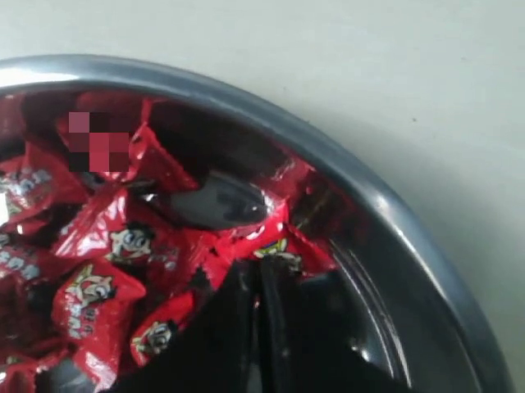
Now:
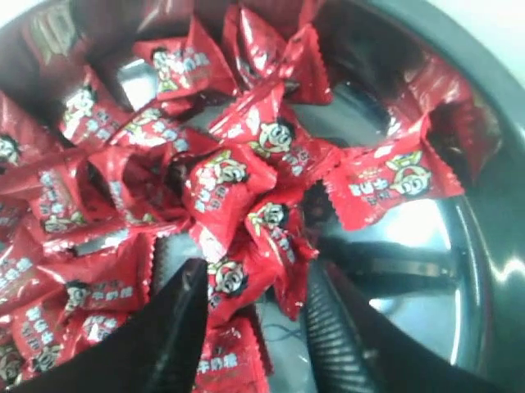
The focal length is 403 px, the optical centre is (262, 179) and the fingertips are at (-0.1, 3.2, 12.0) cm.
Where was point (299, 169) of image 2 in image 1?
[172, 265]
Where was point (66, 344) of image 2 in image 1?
out of view
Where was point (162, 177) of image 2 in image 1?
[20, 310]
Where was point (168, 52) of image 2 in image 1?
[4, 176]
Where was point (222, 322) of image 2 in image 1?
out of view
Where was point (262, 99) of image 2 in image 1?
[105, 208]
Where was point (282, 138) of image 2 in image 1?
[139, 242]
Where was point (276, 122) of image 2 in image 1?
[126, 228]
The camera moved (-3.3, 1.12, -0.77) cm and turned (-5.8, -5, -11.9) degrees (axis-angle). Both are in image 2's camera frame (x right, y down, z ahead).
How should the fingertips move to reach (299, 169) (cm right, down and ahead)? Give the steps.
Same point in image 1: (172, 265)
Lens distortion: small
Without the rotation = (172, 265) rotated by (5.8, 5, 11.9) degrees = (198, 206)
Disparity in x = 198 - 299 = -101 px
Pixels from centre = 198 - 262 = -64 px
Depth = (focal length × move right - pixels from centre × move ahead) / disparity = (403 × (-3.3) - (-64) × (-0.77)) / (-101) = (-1329.9 - 49.28) / (-101) = -1379.18 / (-101) = 13.7 cm
Right of the camera = (x - centre x) × depth / focal length = (299 - 262) × 13.7 / 403 = 1.3 cm
Down from the camera = (y - centre y) × depth / focal length = (169 - 179) × 13.7 / 403 = -0.3 cm
From the fingertips = (right, down, depth) - fingertips = (1.3, -0.3, 13.7) - (-0.1, 3.2, 12.0) = (1.4, -3.5, 1.7) cm
Between the fingers? no
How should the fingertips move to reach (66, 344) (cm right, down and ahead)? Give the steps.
Same point in image 1: out of view, so can't triangulate
Estimated depth ≈ 14.6 cm
Right of the camera = (x - centre x) × depth / focal length = (66 - 262) × 14.6 / 403 = -7.1 cm
Down from the camera = (y - centre y) × depth / focal length = (344 - 179) × 14.6 / 403 = 6.0 cm
From the fingertips = (right, down, depth) - fingertips = (-7.1, 6.0, 14.6) - (-0.1, 3.2, 12.0) = (-7.0, 2.8, 2.6) cm
Between the fingers? no
